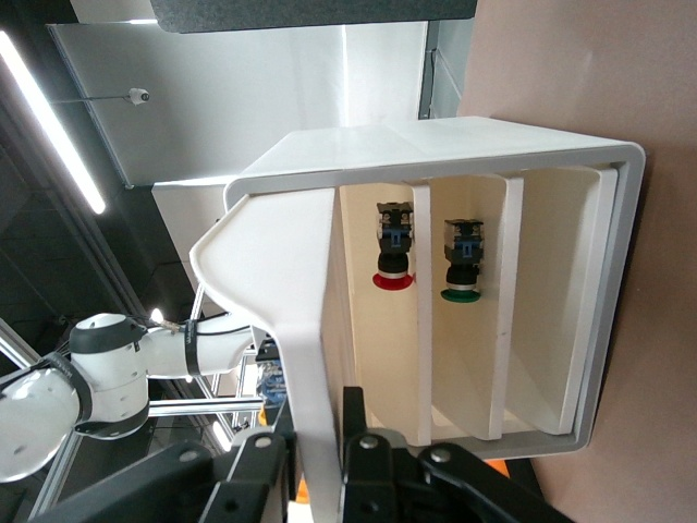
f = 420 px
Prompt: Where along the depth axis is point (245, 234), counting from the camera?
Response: The camera is 8.0 inches from point (245, 234).

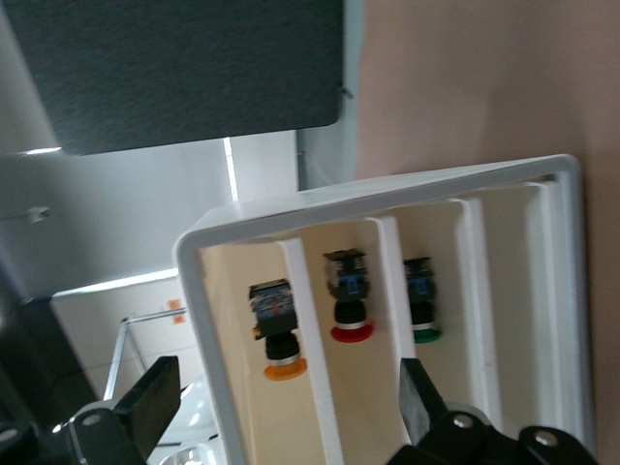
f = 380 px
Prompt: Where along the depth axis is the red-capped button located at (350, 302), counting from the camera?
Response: The camera is 12.9 inches from the red-capped button located at (350, 302).

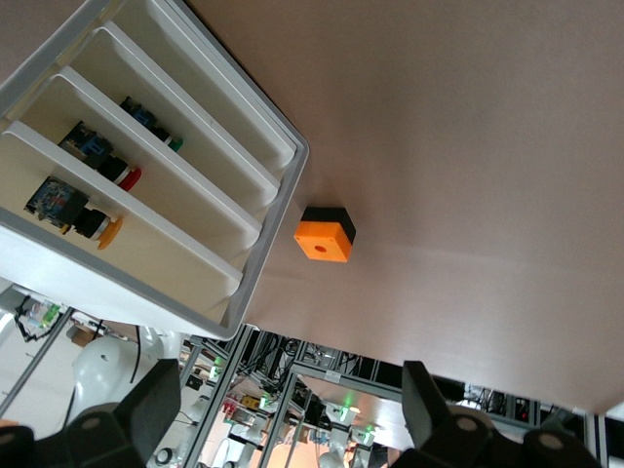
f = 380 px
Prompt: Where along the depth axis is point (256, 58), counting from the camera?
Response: The camera is 17.4 inches from point (256, 58).

